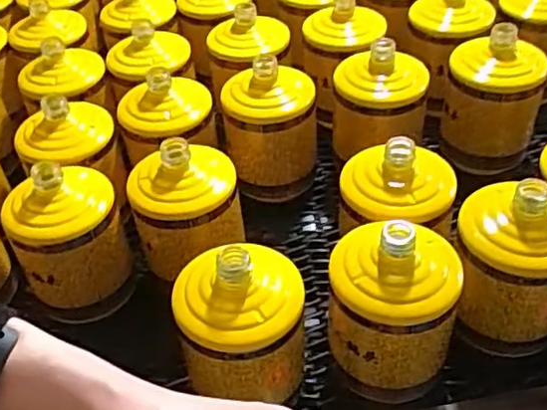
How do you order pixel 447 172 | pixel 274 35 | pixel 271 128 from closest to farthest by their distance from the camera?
pixel 447 172 < pixel 271 128 < pixel 274 35

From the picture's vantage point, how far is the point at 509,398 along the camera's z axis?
1.827 ft

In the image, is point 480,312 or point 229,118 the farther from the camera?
point 229,118

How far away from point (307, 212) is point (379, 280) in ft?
0.893

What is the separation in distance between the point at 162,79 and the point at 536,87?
386 mm

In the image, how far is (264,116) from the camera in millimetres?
660

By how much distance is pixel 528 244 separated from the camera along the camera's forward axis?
0.495 meters

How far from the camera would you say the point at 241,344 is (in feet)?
1.482

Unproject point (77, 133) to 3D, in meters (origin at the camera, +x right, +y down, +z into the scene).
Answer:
(-0.194, -0.070, 0.635)

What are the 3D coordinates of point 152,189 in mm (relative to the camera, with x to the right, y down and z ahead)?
(-106, -14, 567)

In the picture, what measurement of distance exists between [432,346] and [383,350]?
0.038 m

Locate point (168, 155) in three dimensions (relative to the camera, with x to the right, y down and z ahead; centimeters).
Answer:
(-9.2, -4.4, 56.9)

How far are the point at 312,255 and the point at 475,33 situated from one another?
321mm

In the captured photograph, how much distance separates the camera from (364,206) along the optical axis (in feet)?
1.784

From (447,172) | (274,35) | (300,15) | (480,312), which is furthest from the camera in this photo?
(300,15)

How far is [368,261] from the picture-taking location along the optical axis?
482 millimetres

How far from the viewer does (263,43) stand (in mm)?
753

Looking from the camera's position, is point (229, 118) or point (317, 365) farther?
point (229, 118)

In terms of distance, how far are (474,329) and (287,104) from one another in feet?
0.937

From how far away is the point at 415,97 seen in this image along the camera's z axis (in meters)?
0.674

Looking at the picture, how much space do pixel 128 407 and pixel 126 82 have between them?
508 millimetres

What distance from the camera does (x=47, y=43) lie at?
71.3cm

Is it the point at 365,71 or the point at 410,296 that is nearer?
the point at 410,296
